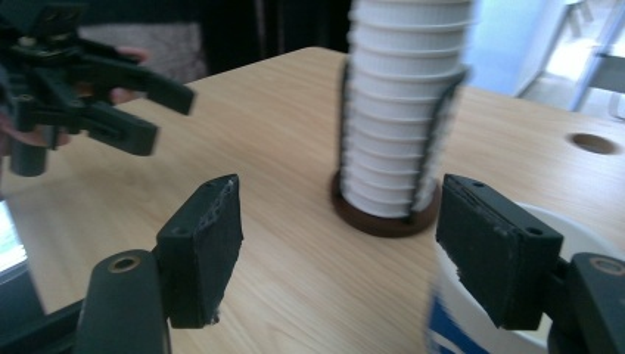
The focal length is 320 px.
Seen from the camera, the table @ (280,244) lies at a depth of 26.7 centimetres.
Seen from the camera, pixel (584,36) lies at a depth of 241.3 centimetres.
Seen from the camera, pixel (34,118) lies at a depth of 18.7 centimetres.
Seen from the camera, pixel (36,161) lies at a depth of 25.3 centimetres.
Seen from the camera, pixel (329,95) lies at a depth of 50.6 centimetres.
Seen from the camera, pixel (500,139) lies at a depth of 39.3 centimetres.
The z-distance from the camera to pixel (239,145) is 39.2 centimetres.
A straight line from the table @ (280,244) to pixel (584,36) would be 319.8 centimetres long.
